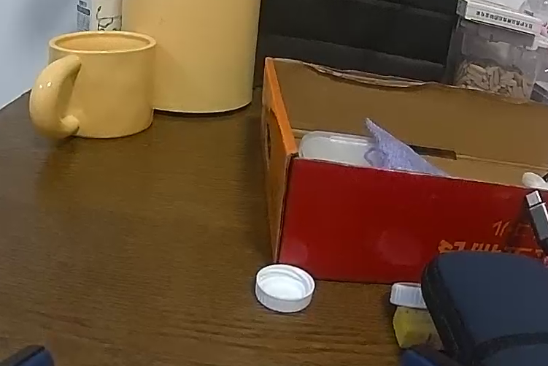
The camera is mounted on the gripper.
### To look directly at the yellow mug, should a person sharing the camera's viewpoint turn right or left?
left

### Working up from the photo's lower edge, would the yellow mug be met later than the white bottle cap seen at (282, 286)?
yes

### If a slot were cut just big enough for the yellow mug to pass through lying flat, could the white bottle cap seen at (282, 286) also pass through it?
yes

### After exchanging the positions of the white bottle cap seen at (282, 286) and the yellow mug, would the camera see the yellow mug as the more distant of the two?
no

### For a product photo, which of the yellow mug or the white bottle cap seen at (282, 286) would fit in the smaller light tent?
the white bottle cap

### In a depth visualization where nearer surfaces are drawn brighter, which would appear brighter, the white bottle cap seen at (282, 286) or the yellow mug?
the white bottle cap

